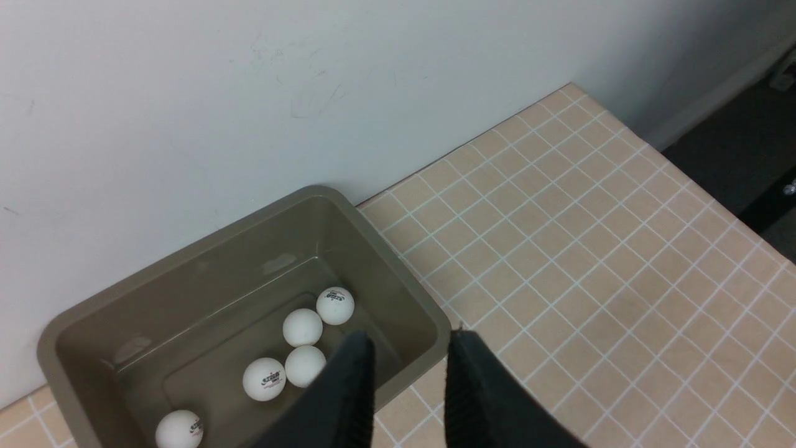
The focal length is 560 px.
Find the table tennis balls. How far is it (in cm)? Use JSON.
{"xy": [265, 378], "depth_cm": 52.9}
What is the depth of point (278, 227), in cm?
57.8
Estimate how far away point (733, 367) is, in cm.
64.0
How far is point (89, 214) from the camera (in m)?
0.425
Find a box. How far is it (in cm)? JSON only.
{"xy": [411, 293], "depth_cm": 53.7}
